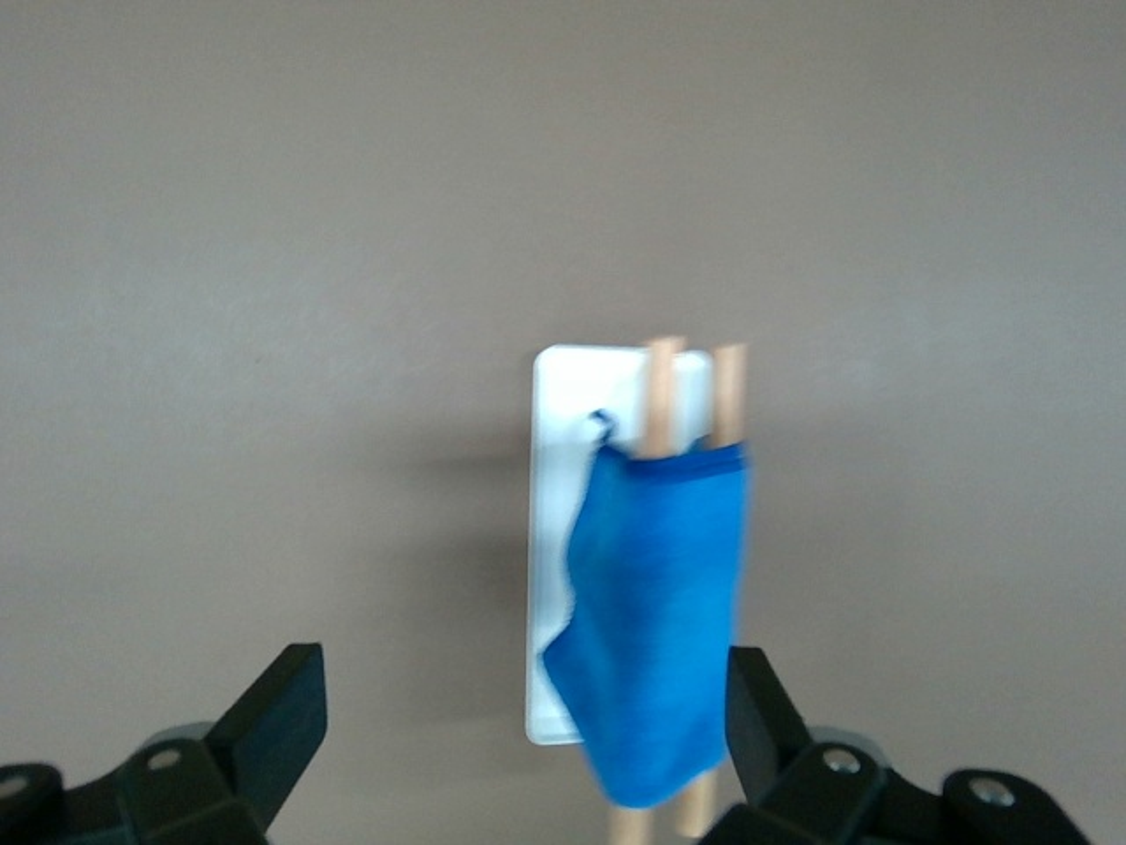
Operator: is the towel thinner than 20 cm across
(yes/no)
Robot: yes
Operator: Let me know the length of the towel. In cm, please.
Robot: Roughly 15.3 cm.
Operator: In the actual world, the rods at (665, 377) are how far from the towel at (658, 608) in cm?
Robot: Roughly 10.0 cm in a straight line.
